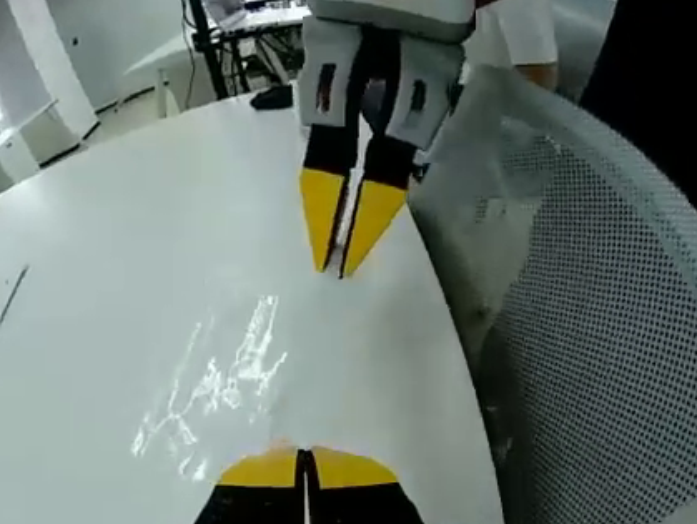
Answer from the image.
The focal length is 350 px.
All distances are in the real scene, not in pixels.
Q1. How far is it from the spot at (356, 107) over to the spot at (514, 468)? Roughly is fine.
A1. 11 in

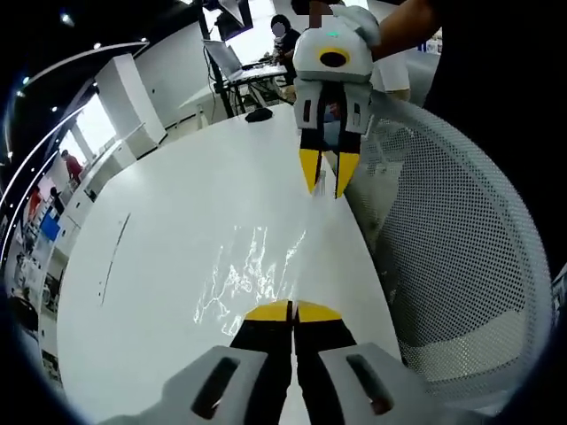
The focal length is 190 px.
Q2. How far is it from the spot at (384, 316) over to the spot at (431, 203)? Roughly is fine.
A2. 6 in

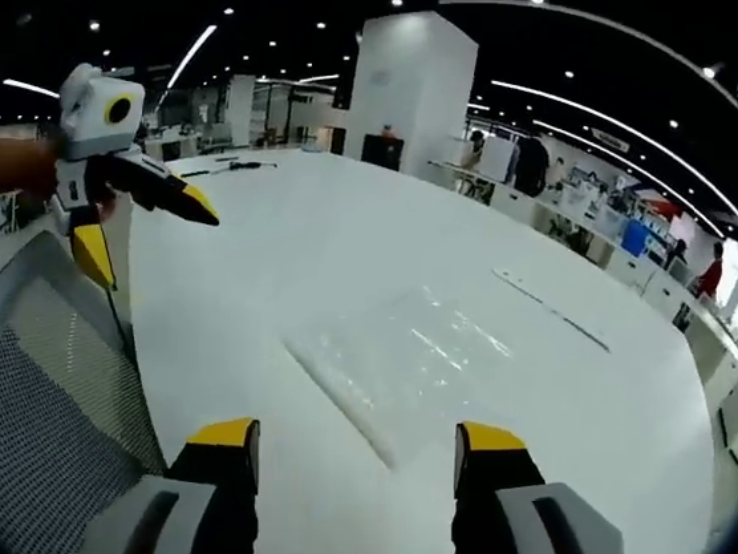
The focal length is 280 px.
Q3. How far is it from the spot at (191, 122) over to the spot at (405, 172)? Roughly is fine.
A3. 196 in

